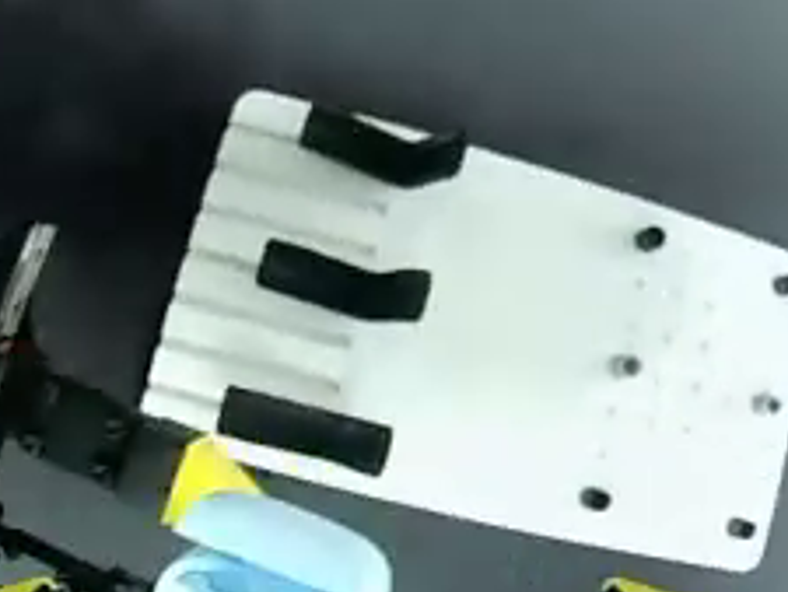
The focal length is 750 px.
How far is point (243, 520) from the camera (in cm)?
15.2
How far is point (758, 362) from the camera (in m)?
0.320
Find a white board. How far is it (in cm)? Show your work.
Position in the image: (586, 387)
Opposite edges: (442, 513), (535, 168)
Apparent size = √((535 - 442)² + (513 - 168)²) = 357 px
Actual size ≈ 15.9 cm
Depth = focal length × actual size / apparent size = 750 × 15.9 / 357 = 33.4 cm
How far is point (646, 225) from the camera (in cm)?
32.5
